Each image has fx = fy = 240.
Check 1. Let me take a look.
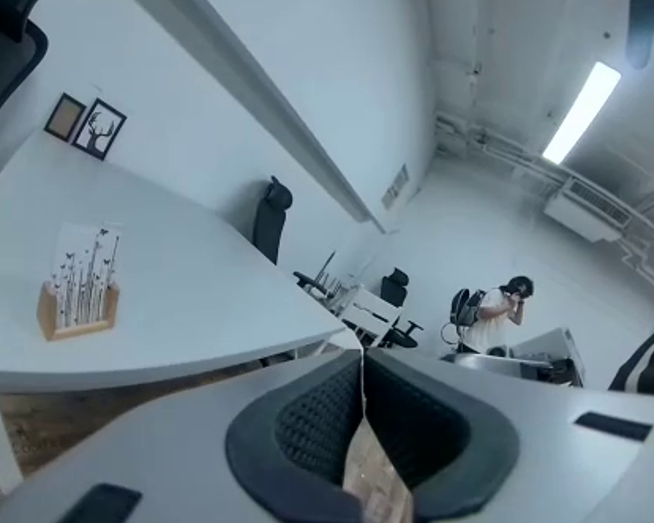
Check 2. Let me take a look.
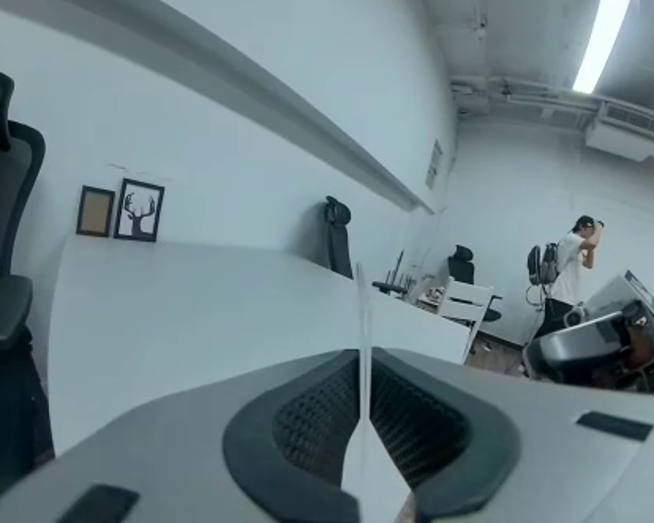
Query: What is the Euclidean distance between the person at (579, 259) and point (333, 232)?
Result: 7.0 ft
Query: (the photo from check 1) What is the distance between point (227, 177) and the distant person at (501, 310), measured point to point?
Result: 7.8 ft
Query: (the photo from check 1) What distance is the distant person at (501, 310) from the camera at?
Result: 5.9 ft
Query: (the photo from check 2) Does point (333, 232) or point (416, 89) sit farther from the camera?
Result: Point (416, 89)
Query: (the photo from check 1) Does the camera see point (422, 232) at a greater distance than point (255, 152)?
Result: Yes
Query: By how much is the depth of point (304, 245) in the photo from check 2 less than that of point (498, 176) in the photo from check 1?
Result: 4.4 ft
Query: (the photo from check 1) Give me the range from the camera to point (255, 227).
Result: 4.2 ft
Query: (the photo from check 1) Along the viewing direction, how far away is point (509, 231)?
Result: 8.6 ft
